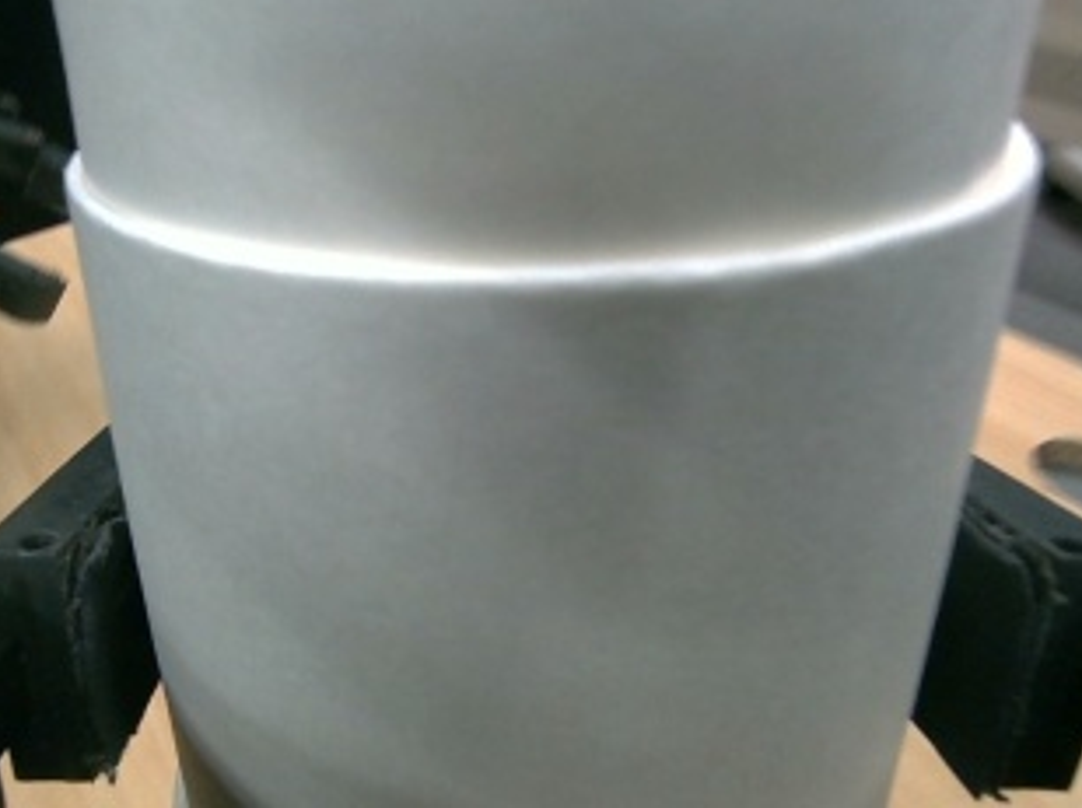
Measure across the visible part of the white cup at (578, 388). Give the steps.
Physical span ≈ 6.2 cm
Endpoints: (106, 388), (985, 388)
Span in the image = 985 − 106 = 879 px
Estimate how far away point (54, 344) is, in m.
0.449
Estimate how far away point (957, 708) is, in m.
0.073
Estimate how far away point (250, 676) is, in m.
0.057
